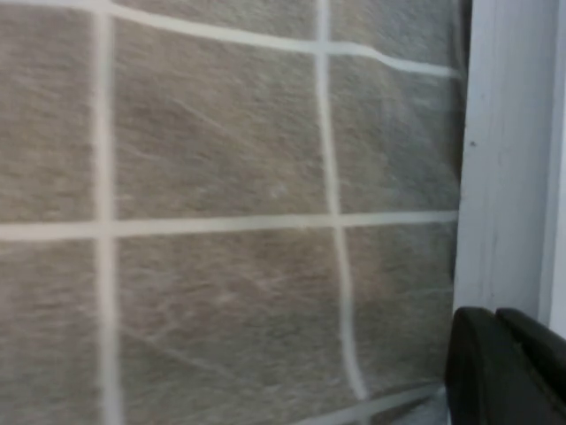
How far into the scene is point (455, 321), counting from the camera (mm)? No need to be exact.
111
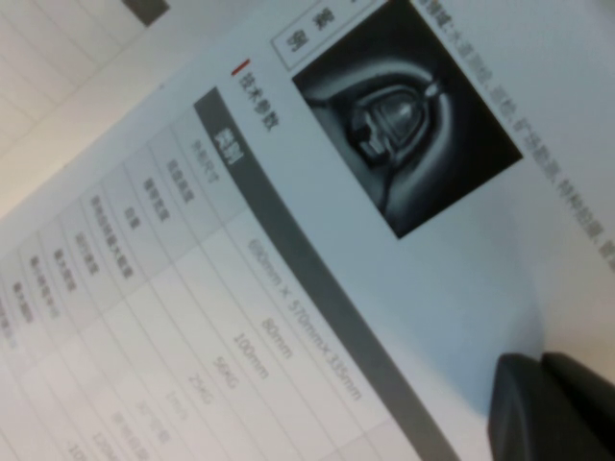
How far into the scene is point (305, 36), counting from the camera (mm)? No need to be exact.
131
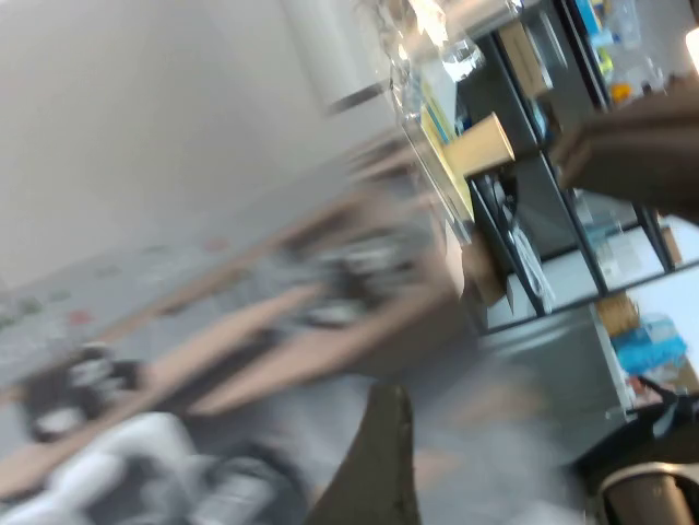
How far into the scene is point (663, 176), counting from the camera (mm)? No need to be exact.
183
